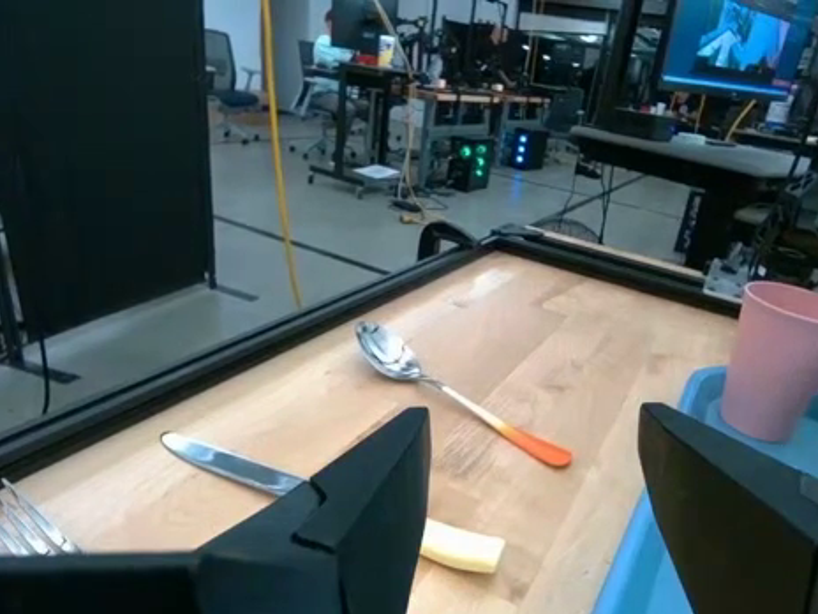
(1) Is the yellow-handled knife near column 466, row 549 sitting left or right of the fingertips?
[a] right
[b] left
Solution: [b] left
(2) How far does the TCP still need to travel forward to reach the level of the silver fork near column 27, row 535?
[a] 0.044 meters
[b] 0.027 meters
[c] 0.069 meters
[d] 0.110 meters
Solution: [d] 0.110 meters
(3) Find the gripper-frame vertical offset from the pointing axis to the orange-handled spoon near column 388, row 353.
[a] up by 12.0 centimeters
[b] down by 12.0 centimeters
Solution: [b] down by 12.0 centimeters
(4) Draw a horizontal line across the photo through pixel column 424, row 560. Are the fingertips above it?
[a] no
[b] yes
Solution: [b] yes
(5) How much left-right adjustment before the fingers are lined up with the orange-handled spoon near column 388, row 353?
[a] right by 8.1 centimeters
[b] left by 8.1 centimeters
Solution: [b] left by 8.1 centimeters
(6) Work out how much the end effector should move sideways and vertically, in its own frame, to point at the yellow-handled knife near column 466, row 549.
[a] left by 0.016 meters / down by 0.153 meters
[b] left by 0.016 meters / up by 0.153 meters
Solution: [a] left by 0.016 meters / down by 0.153 meters
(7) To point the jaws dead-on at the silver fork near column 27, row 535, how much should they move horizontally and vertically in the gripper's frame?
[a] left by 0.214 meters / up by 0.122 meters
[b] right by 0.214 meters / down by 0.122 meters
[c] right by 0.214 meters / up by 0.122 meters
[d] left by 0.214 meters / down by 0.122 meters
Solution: [d] left by 0.214 meters / down by 0.122 meters
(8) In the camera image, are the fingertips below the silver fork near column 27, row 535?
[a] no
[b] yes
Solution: [a] no
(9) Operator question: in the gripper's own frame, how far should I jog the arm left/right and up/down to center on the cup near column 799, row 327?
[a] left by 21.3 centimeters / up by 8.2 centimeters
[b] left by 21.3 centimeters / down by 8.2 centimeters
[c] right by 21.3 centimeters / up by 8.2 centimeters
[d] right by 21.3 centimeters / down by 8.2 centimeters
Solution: [d] right by 21.3 centimeters / down by 8.2 centimeters
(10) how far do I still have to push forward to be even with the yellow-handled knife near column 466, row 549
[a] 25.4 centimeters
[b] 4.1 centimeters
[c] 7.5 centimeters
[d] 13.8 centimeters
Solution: [d] 13.8 centimeters
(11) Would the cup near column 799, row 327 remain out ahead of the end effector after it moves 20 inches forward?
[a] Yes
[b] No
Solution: [b] No
